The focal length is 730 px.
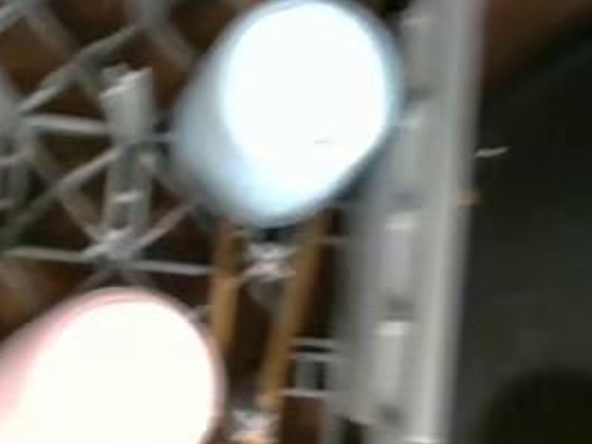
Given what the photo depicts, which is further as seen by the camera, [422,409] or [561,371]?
[561,371]

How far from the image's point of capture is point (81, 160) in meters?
0.316

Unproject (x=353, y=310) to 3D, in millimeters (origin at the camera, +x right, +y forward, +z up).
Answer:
(24, 303, -37)

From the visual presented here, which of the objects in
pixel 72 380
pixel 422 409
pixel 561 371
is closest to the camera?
pixel 72 380

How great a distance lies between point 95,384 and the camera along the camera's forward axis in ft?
0.698

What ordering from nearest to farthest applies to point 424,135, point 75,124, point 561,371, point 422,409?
point 422,409 < point 424,135 < point 75,124 < point 561,371

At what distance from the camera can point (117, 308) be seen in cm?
21.6

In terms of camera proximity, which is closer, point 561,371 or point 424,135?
point 424,135

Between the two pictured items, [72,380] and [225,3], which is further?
[225,3]

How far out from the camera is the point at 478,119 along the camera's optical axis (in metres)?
0.348

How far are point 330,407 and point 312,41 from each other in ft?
0.529

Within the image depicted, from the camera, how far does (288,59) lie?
0.228 metres

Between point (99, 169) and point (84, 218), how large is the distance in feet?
0.077

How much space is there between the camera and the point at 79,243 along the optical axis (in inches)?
12.17

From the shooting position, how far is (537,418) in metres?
0.341

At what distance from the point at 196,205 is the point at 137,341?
0.105m

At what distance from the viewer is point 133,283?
310 mm

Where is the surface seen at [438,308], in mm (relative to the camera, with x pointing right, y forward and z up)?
(46, 238, -28)

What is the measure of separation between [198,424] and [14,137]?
0.511 ft

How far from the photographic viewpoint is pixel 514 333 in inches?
13.55

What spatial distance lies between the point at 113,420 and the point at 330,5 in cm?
14.4

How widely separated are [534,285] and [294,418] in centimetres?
13.1

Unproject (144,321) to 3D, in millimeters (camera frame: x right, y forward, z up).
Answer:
(-46, 218, -30)
